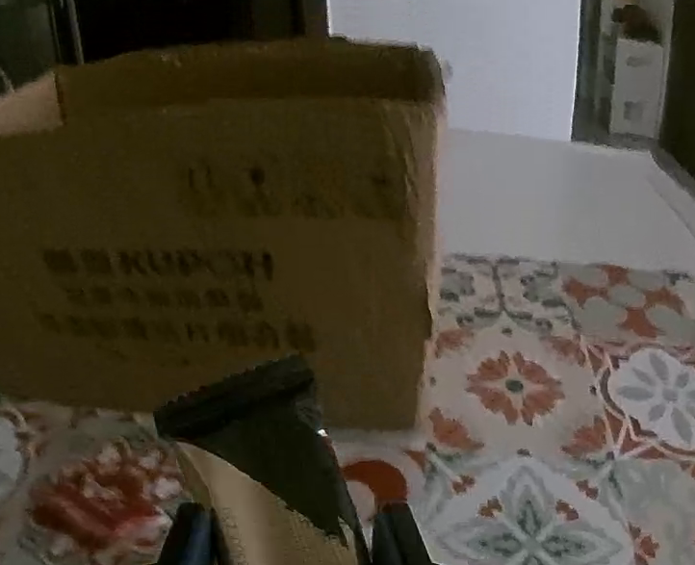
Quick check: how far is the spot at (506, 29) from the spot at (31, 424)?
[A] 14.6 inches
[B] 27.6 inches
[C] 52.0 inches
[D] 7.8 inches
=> C
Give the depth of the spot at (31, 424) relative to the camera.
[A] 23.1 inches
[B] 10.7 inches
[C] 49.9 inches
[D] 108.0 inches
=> B
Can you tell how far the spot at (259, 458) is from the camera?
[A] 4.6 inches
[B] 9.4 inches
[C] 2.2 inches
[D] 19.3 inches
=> A
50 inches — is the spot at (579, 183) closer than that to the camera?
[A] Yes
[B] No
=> A
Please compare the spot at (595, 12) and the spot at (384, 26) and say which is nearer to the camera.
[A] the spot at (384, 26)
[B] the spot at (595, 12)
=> A
